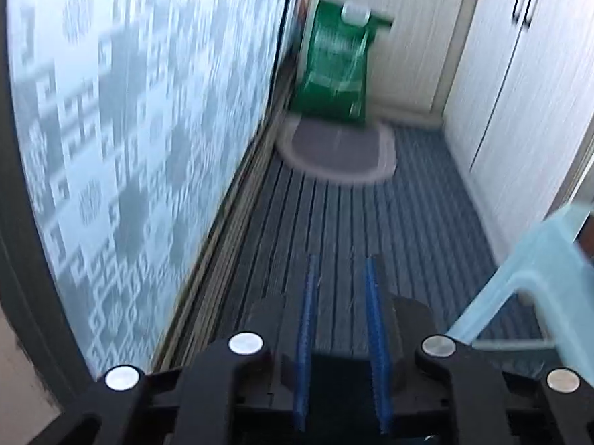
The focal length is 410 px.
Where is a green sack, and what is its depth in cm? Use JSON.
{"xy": [330, 87], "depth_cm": 137.7}
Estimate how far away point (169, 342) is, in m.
0.44
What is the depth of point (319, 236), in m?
0.90
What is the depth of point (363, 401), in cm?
34.3
